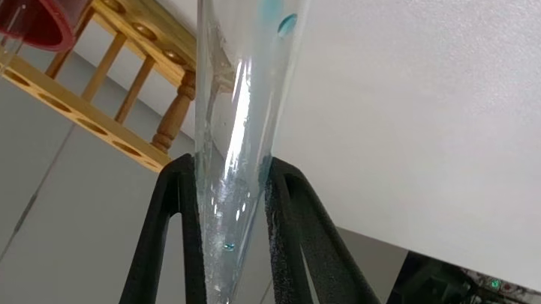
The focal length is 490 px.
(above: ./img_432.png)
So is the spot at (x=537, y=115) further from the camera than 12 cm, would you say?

yep

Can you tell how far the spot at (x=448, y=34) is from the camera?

Estimated at 22.3 cm.

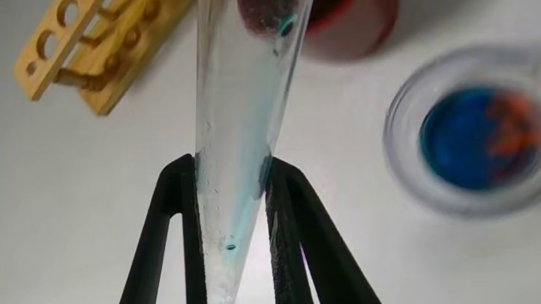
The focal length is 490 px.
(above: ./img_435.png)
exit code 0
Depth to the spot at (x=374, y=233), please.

I'd say 32.4 cm.

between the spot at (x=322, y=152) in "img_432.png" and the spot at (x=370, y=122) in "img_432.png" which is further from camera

The spot at (x=322, y=152) in "img_432.png" is the farther one.

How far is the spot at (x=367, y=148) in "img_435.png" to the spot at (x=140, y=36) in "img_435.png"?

I get 21.3 cm.

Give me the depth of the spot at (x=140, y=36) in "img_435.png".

Its depth is about 40.9 cm.

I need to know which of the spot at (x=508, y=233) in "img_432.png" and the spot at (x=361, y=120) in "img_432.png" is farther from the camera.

That's the spot at (x=508, y=233) in "img_432.png".

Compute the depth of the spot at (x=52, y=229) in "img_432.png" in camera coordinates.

About 51.2 cm from the camera.

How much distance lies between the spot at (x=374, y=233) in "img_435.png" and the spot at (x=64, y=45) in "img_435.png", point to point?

About 25.2 cm apart.

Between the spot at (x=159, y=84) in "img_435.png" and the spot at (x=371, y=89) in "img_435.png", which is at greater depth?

The spot at (x=159, y=84) in "img_435.png" lies farther out.

